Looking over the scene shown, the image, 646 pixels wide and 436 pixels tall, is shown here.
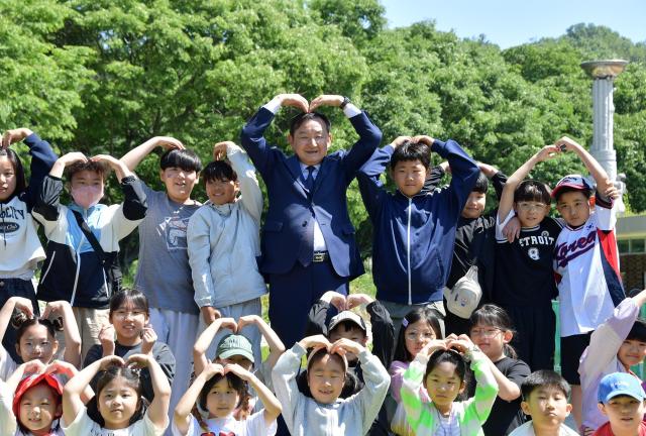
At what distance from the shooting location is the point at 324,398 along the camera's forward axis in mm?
4852

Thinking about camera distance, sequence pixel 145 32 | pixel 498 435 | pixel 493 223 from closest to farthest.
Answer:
pixel 498 435 < pixel 493 223 < pixel 145 32

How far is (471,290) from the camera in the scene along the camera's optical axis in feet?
19.3

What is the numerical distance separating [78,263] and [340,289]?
1.67 meters

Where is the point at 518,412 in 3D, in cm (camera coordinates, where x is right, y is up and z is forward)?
(112, -112, 529)

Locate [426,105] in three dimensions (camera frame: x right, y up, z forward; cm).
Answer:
(288, 313, 2564)

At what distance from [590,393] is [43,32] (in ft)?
48.5

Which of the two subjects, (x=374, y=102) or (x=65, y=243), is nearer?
(x=65, y=243)

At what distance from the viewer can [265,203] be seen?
18359 mm

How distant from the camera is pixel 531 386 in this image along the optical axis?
16.0 feet

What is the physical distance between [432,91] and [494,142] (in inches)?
104

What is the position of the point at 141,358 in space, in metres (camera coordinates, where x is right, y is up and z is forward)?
(-0.95, -0.74, 4.84)

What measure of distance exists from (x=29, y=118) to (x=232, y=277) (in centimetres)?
1101

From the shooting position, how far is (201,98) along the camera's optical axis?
67.9ft

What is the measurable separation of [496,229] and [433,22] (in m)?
29.2

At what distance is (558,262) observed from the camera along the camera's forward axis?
597 cm

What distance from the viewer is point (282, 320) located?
229 inches

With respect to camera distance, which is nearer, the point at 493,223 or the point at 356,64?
the point at 493,223

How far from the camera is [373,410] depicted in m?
4.86

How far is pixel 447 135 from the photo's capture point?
27.5 m

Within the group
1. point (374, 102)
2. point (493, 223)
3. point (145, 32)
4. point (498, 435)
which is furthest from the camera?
point (374, 102)

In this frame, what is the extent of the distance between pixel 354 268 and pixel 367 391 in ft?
4.00
